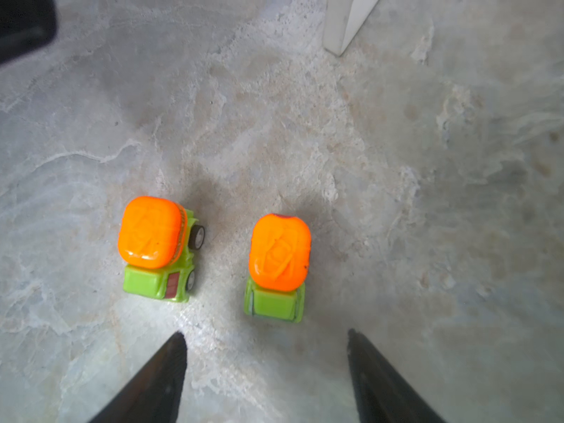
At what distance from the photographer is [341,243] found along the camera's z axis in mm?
132

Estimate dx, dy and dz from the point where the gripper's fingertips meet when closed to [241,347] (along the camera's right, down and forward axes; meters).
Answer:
(-0.015, 0.019, 0.034)

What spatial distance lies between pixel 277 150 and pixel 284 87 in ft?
0.119

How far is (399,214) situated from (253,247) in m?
0.083

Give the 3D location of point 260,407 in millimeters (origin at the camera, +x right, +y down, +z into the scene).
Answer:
(-12, 97, 125)

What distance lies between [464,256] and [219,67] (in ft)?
0.554

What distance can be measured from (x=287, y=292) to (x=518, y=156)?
13.9 cm

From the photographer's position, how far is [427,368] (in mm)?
125

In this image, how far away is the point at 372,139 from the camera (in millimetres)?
136

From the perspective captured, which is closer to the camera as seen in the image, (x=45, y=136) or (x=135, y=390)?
(x=135, y=390)

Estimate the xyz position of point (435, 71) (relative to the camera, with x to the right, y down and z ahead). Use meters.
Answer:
(0.085, -0.073, 0.138)

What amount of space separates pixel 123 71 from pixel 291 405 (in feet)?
0.686

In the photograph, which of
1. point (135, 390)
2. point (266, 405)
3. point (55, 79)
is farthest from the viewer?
point (55, 79)

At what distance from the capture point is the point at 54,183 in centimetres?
14.1

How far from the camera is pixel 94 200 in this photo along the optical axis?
13.9 cm

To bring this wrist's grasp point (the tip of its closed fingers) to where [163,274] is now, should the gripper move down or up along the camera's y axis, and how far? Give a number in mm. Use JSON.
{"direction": "up", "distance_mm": 23}

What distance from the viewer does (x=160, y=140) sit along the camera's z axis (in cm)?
14.0

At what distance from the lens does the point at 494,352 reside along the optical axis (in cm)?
12.5

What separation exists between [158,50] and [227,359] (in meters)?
0.178

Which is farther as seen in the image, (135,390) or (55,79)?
(55,79)

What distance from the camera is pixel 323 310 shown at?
0.129 meters

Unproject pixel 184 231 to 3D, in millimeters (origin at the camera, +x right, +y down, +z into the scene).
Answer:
(-47, 9, 110)

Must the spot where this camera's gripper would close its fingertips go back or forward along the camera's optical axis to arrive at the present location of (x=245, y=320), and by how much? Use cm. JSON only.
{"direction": "forward", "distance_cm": 3.5}

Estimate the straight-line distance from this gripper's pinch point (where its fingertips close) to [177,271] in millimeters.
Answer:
53

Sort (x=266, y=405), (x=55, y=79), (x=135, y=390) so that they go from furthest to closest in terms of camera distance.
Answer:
1. (x=55, y=79)
2. (x=266, y=405)
3. (x=135, y=390)

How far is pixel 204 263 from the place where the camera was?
0.436 feet
